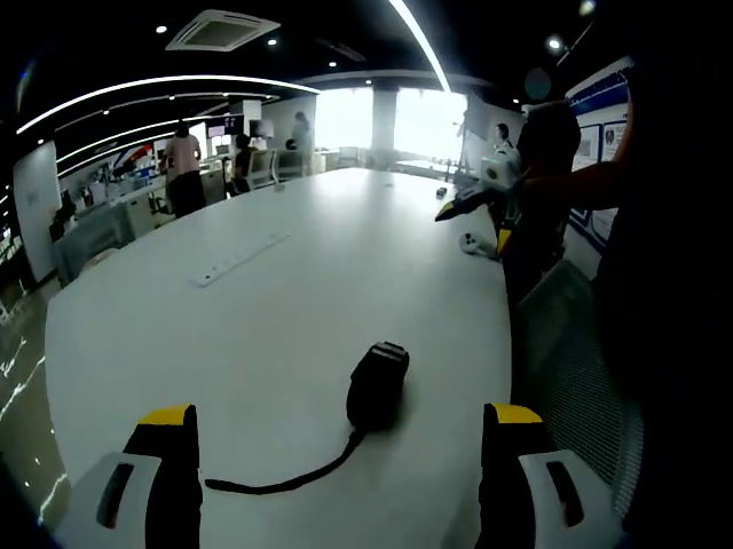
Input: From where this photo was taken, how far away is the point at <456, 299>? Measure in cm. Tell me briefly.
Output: Depth: 43.8cm.
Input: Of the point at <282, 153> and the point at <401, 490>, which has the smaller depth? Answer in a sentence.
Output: The nearer one is the point at <401, 490>.
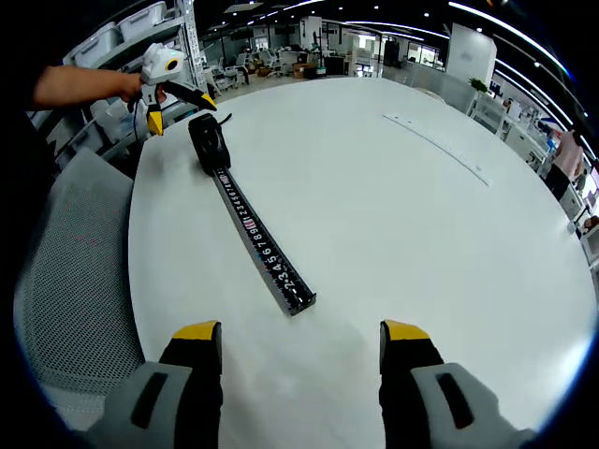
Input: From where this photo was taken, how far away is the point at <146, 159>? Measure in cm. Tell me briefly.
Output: Depth: 35.5cm.
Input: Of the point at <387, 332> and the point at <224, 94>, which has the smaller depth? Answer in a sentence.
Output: The nearer one is the point at <387, 332>.
